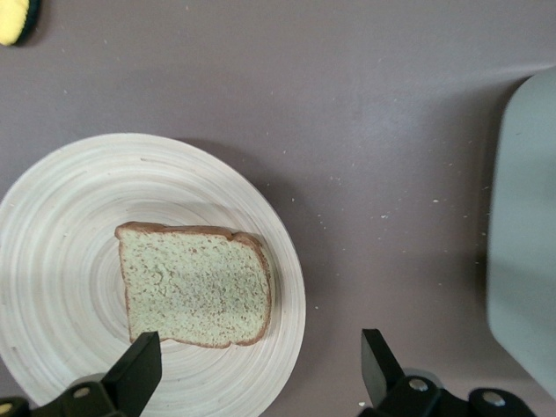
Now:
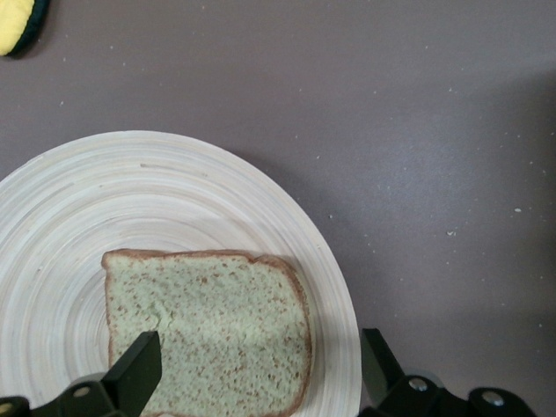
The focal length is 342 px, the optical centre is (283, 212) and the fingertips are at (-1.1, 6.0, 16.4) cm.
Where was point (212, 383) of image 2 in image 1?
[202, 320]
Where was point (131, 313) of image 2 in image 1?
[140, 271]
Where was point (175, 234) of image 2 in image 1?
[171, 212]
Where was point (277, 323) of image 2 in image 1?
[247, 283]
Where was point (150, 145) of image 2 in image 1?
[148, 145]
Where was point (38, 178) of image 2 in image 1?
[57, 167]
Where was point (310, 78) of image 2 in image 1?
[280, 82]
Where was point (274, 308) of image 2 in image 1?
[245, 273]
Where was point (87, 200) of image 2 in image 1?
[98, 184]
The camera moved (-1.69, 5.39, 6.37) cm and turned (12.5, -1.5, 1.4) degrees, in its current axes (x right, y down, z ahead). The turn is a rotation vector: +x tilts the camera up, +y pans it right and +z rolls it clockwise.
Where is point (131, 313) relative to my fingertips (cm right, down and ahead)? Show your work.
Same point in image 1: (140, 271)
Lens distortion: small
Corrected for the turn = (140, 271) rotated by (-12.5, 1.5, -1.4) degrees = (144, 355)
Disparity in y = 355 - 313 = 42 px
Pixels from centre = 355 - 212 = 143 px
Depth = (focal length × move down - pixels from centre × move ahead) / disparity = (342 × 5.39 - 143 × 6.37) / 42 = (1843.38 - 910.91) / 42 = 932.47 / 42 = 22.2 cm
Right of the camera = (x - centre x) × depth / focal length = (131 - 283) × 22.2 / 342 = -9.9 cm
Down from the camera = (y - centre y) × depth / focal length = (313 - 212) × 22.2 / 342 = 6.6 cm
Offset = (right, down, depth) - fingertips = (-9.9, 6.6, 22.2) - (-1.1, 6.0, 16.4) = (-8.8, 0.6, 5.8) cm
Between the fingers? no
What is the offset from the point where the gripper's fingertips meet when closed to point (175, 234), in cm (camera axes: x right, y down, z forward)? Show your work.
Same point in image 1: (171, 212)
Lens distortion: small
Corrected for the turn = (171, 212) rotated by (-12.5, 1.5, -1.4) degrees = (179, 290)
Disparity in y = 290 - 234 = 56 px
Pixels from centre = 290 - 212 = 78 px
Depth = (focal length × move down - pixels from centre × move ahead) / disparity = (342 × 5.39 - 78 × 6.37) / 56 = (1843.38 - 496.86) / 56 = 1346.52 / 56 = 24.0 cm
Right of the camera = (x - centre x) × depth / focal length = (175 - 283) × 24.0 / 342 = -7.6 cm
Down from the camera = (y - centre y) × depth / focal length = (234 - 212) × 24.0 / 342 = 1.5 cm
Offset = (right, down, depth) - fingertips = (-7.6, 1.5, 24.0) - (-1.1, 6.0, 16.4) = (-6.5, -4.5, 7.6) cm
Between the fingers? no
